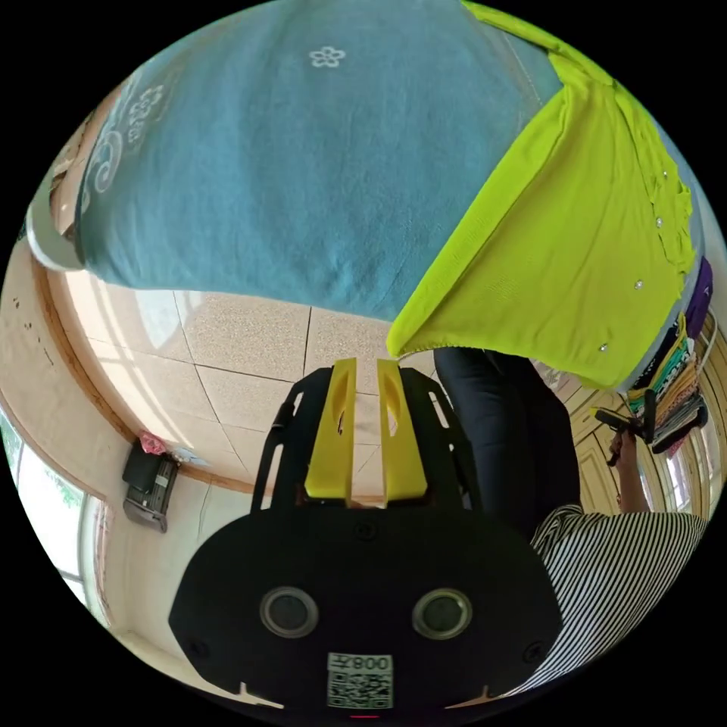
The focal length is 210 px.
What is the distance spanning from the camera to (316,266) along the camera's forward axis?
0.163m

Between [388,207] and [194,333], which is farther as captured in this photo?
[194,333]

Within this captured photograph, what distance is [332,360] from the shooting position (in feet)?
3.362

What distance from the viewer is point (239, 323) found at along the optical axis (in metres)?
0.852

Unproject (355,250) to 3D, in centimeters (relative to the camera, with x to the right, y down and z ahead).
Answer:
(-1.0, -9.5, 15.4)

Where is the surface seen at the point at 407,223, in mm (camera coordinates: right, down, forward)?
(30, -113, 141)

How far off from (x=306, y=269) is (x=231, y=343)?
985mm

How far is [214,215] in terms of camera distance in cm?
11.4

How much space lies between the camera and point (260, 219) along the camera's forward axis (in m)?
0.126

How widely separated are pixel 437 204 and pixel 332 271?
0.334ft

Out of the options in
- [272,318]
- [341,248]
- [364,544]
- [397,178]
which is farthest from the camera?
[272,318]

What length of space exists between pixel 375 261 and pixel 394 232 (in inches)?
1.12

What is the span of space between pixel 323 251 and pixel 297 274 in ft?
0.105

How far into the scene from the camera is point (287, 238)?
14.1 cm

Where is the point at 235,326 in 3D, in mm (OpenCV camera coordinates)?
(-610, -196, 860)

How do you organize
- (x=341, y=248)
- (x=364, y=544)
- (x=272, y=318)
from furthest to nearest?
(x=272, y=318) → (x=341, y=248) → (x=364, y=544)

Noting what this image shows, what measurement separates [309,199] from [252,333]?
91.7 centimetres

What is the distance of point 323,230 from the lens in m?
0.140

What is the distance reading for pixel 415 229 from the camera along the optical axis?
0.474ft

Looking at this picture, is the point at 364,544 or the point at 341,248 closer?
the point at 364,544

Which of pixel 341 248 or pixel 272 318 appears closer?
pixel 341 248

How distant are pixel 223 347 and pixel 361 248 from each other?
1.074m

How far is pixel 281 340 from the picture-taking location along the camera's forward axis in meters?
0.933
